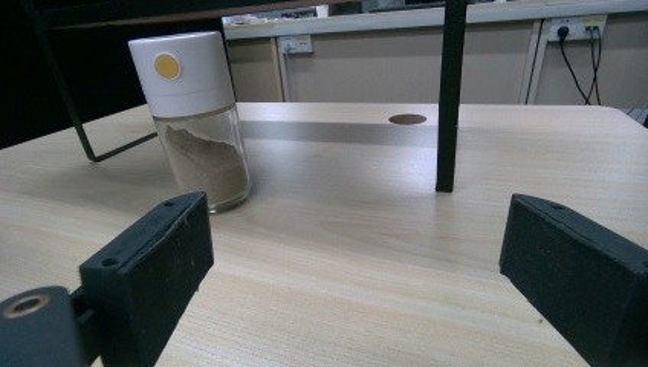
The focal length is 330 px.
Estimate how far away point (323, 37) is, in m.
1.460
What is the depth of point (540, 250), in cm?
8.0
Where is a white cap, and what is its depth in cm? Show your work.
Position in the image: (181, 60)
Opposite edges: (140, 82), (226, 65)
Size in the image = sqrt((226 - 140)^2 + (82 - 65)^2) = 88 px
Real size ≈ 7.5 cm
Depth = focal length * real size / size in the image = 330 * 7.5 / 88 = 28.1 cm
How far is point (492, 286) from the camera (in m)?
0.227
